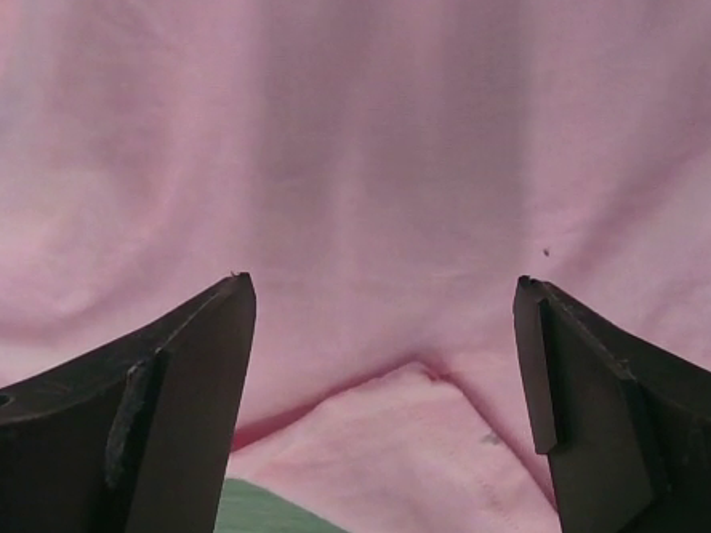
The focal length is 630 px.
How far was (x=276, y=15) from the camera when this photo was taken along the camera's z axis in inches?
6.75

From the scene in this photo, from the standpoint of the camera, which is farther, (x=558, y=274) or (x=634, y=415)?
(x=558, y=274)

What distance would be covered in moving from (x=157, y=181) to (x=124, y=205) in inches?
0.60

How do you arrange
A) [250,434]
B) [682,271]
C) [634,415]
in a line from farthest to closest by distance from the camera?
[250,434] → [682,271] → [634,415]

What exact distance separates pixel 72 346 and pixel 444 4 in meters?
0.18

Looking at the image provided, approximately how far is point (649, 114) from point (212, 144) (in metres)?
0.13

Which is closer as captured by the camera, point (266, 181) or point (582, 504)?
point (582, 504)

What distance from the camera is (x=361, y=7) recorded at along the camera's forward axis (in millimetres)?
166

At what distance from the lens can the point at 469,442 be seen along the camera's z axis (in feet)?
0.72

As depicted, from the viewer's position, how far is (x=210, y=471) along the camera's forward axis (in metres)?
0.12

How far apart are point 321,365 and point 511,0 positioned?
0.430 feet

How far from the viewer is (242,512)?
10.17 inches

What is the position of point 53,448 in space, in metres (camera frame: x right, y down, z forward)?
(-0.031, 0.019, 0.069)

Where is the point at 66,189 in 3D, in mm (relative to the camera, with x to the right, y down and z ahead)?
(-92, -25, 205)

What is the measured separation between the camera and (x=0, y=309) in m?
0.23

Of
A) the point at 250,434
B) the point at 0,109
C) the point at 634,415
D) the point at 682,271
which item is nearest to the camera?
the point at 634,415

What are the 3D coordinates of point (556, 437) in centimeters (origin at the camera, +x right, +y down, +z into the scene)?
(3.9, 3.3, 12.2)

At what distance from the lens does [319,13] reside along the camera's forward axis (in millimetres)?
169

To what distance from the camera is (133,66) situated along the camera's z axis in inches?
7.30

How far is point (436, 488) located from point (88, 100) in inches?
6.93

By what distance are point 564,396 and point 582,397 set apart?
12 millimetres

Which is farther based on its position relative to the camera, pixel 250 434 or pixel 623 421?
pixel 250 434

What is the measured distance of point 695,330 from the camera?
0.19 m
